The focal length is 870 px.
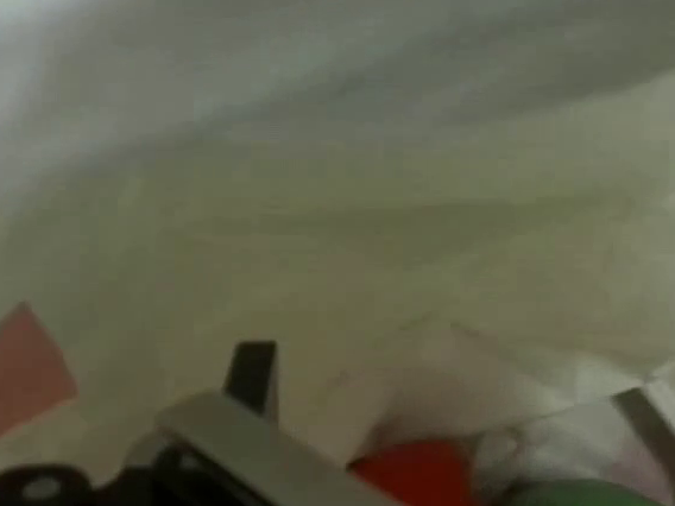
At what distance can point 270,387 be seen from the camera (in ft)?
0.44

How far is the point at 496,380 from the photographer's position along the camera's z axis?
0.771ft

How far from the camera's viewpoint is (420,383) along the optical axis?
0.24 meters

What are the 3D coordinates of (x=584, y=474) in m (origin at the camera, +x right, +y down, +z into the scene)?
(0.072, 0.065, 0.255)

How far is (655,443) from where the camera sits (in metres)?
0.26

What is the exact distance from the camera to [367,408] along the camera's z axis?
0.23 meters

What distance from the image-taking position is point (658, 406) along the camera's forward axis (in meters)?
0.24

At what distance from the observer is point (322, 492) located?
9.5cm

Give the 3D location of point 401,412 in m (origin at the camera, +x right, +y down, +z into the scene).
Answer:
(0.017, 0.043, 0.237)

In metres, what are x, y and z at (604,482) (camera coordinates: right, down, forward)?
(0.076, 0.066, 0.249)

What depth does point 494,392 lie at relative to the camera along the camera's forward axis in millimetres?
235

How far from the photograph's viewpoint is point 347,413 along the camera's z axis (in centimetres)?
23.3
